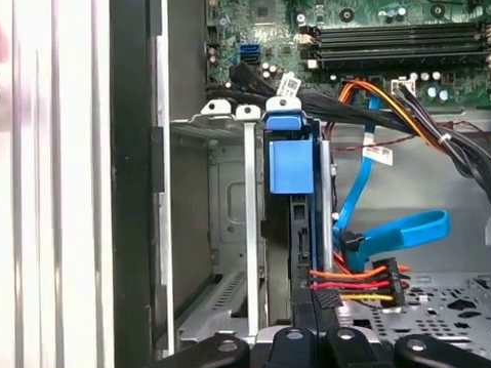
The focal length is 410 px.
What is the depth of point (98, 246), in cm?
37.4
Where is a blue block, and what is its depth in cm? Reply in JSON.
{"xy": [290, 156], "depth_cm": 20.1}
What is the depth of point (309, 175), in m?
0.20
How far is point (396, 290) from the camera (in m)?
0.21
